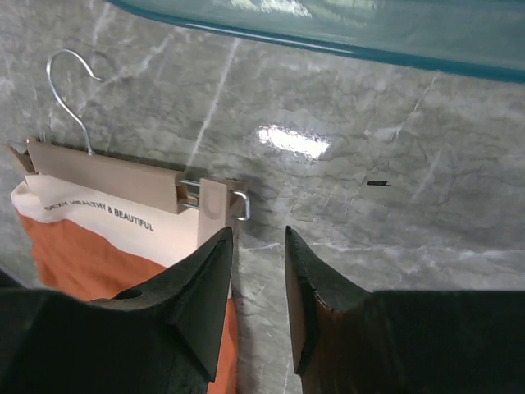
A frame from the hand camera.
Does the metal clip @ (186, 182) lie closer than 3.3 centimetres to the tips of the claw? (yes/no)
No.

